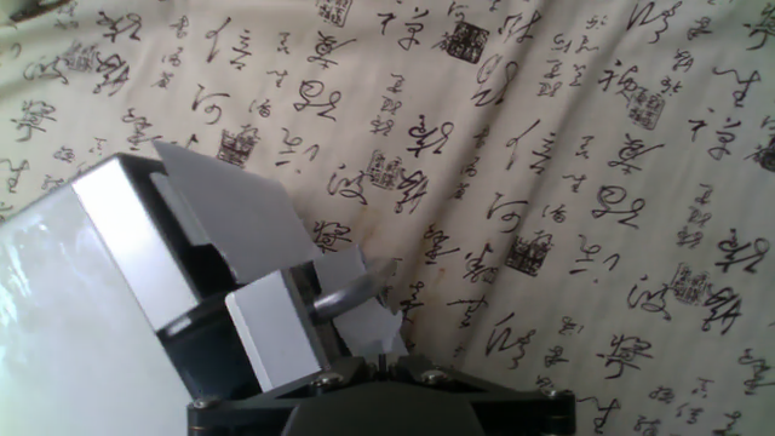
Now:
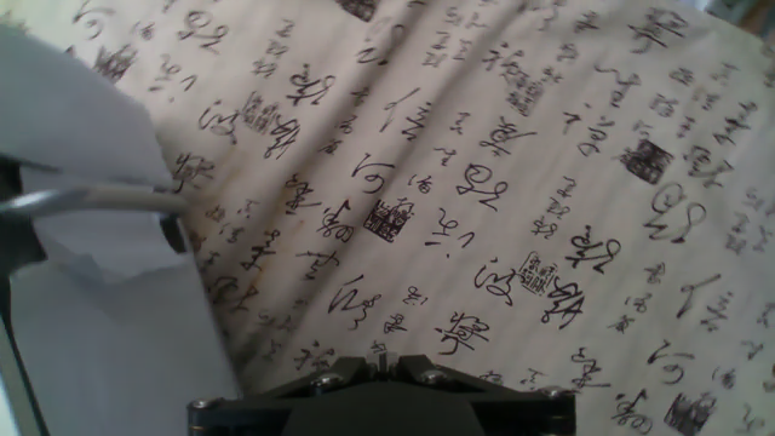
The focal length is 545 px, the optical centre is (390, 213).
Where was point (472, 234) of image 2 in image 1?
[617, 255]
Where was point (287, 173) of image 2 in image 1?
[423, 226]
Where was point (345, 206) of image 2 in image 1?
[487, 249]
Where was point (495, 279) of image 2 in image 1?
[649, 296]
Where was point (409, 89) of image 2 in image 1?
[529, 122]
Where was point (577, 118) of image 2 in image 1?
[702, 123]
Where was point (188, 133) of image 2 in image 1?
[319, 201]
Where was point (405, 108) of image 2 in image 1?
[528, 142]
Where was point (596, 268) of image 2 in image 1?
[747, 269]
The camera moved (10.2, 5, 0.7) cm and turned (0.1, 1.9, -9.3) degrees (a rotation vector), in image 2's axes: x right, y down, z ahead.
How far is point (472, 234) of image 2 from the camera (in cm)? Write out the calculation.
Match in image 1: (617, 255)
Lens distortion: small
With the camera's turn undone = (617, 255) rotated by (-0.1, -1.9, 9.3) degrees = (587, 290)
Parallax in x = 587 - 472 = 115 px
Pixels from centre = 587 - 390 = 197 px
Depth = (focal length × move right - pixels from centre × move ahead) / parallax = (545 × 10.2 - 197 × 0.7) / 115 = (5559 - 137.9) / 115 = 5421.1 / 115 = 47.1 cm
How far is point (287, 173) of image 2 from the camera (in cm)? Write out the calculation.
Match in image 1: (423, 226)
Lens distortion: small
With the camera's turn undone = (423, 226) rotated by (-0.1, -1.9, 9.3) degrees = (402, 231)
Parallax in x = 402 - 287 = 115 px
Pixels from centre = 402 - 390 = 12 px
Depth = (focal length × move right - pixels from centre × move ahead) / parallax = (545 × 10.2 - 12 × 0.7) / 115 = (5559 - 8.4) / 115 = 5550.6 / 115 = 48.3 cm
